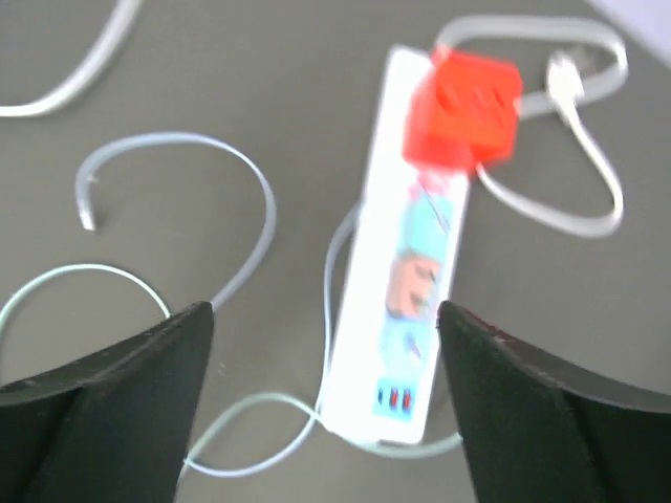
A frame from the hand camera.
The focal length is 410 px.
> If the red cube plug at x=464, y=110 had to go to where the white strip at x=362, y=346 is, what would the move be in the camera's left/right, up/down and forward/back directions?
Left: 63 millimeters, down: 160 millimeters, forward: 44 millimeters.
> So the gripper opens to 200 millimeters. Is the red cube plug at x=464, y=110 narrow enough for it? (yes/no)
Yes.
